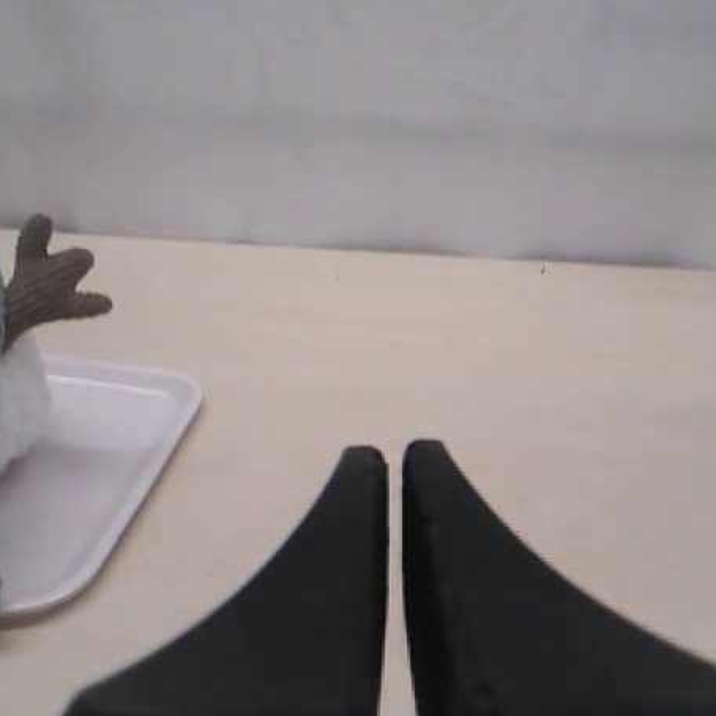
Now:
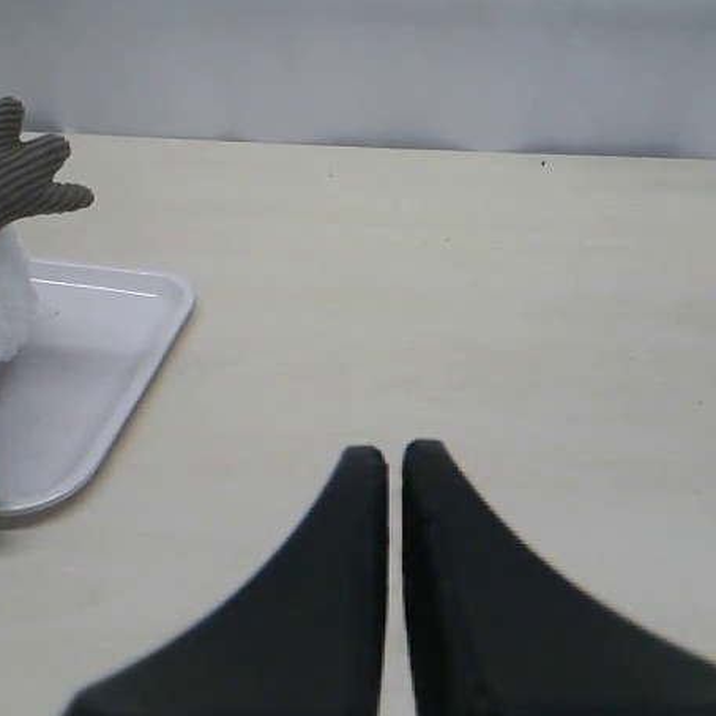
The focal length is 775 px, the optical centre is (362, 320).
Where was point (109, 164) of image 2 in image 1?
[127, 265]
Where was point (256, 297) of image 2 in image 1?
[262, 397]
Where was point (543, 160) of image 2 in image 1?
[542, 267]
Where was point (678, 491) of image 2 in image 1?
[677, 605]
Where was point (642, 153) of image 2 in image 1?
[639, 262]
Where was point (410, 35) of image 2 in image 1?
[416, 150]
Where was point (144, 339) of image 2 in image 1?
[151, 438]
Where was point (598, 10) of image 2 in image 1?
[593, 131]
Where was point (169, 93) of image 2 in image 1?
[187, 199]
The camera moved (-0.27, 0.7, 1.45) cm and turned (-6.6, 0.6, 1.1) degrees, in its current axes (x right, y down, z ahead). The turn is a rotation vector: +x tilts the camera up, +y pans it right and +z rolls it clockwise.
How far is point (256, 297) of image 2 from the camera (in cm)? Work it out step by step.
Match in image 1: (262, 397)
Lens distortion: small
Without the rotation = (262, 397) rotated by (6.6, -0.6, -1.1) degrees = (255, 309)
Disparity in y = 309 - 297 = 12 px
Pixels from centre = 309 - 320 = -11 px
Depth = (focal length * move down - pixels from centre * move ahead) / disparity = (775 * 0.7 - (-11) * 1.45) / 12 = (542.5 - (-15.95)) / 12 = 558.45 / 12 = 46.5 cm
